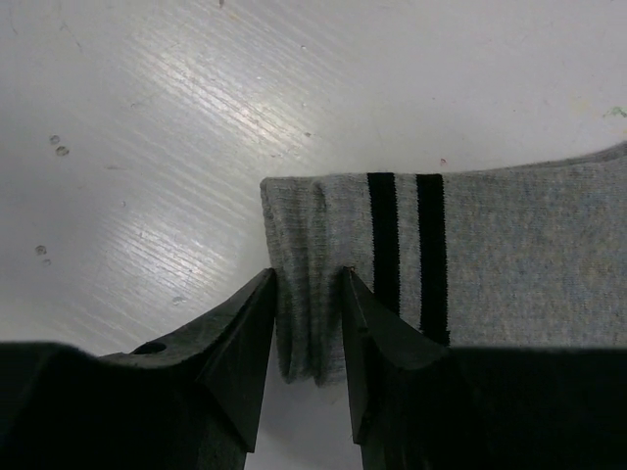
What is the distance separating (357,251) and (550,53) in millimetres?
117

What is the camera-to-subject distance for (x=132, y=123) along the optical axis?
0.148m

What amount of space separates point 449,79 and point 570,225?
7.8cm

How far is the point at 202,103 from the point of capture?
0.492 feet

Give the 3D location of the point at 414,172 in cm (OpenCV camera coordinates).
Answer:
(3.8, -2.4, 15.6)

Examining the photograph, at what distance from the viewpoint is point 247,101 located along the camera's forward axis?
0.151 meters

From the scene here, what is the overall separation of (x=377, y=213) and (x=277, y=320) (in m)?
0.056

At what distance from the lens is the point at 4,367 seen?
0.033 metres

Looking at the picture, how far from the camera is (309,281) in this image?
0.148m

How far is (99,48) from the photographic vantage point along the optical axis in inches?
5.78

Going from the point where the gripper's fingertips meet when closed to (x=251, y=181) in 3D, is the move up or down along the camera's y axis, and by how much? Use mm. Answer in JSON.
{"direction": "up", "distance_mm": 39}

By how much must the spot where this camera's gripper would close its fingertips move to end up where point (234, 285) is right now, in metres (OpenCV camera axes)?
(-0.029, 0.002, 0.003)

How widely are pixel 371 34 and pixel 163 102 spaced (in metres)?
0.087

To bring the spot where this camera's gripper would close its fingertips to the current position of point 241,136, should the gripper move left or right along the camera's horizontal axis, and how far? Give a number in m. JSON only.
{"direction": "left", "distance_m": 0.026}

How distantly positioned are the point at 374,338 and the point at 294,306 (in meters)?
0.065

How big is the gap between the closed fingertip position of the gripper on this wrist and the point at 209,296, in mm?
40

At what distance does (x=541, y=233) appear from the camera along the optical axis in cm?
15.5

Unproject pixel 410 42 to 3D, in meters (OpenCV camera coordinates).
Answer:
(0.036, -0.077, 0.155)

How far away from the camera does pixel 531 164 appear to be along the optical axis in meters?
0.159

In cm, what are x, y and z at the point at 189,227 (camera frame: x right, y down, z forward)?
(-5.2, -0.2, 15.1)

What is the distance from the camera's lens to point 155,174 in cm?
14.9
